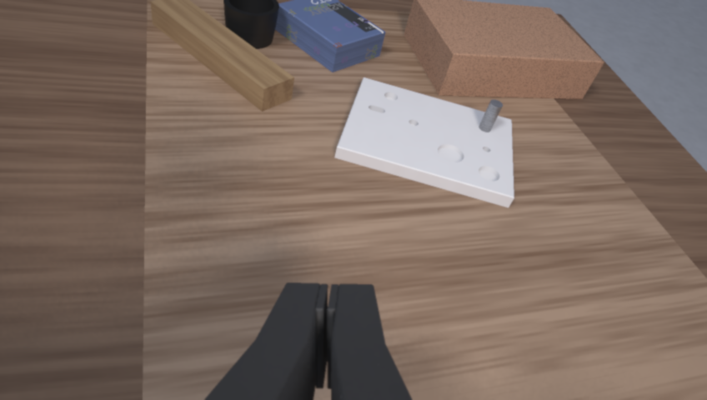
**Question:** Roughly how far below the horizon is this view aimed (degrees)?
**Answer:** 44 deg.

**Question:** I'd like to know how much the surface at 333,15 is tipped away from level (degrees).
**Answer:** 0 deg.

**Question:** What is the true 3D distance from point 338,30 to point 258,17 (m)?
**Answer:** 0.058 m.

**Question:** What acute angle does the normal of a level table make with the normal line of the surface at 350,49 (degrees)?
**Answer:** 90 deg.

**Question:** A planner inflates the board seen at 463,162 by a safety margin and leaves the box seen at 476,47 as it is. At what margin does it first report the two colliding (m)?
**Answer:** 0.018 m.

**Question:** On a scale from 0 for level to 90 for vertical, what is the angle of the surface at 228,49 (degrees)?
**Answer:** 0 deg.

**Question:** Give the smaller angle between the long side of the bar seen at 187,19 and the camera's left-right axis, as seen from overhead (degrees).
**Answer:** 43 deg.

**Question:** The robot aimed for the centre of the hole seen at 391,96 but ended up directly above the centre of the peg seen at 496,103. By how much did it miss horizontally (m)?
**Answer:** 0.067 m.

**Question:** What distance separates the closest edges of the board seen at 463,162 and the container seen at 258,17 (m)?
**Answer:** 0.077 m.

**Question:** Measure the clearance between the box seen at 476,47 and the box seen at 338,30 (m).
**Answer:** 0.032 m.

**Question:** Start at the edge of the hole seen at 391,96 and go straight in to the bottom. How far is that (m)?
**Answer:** 0.004 m.

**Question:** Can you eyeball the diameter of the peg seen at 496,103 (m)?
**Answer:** 0.009 m.

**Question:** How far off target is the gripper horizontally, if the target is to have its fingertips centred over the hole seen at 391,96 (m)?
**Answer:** 0.233 m.

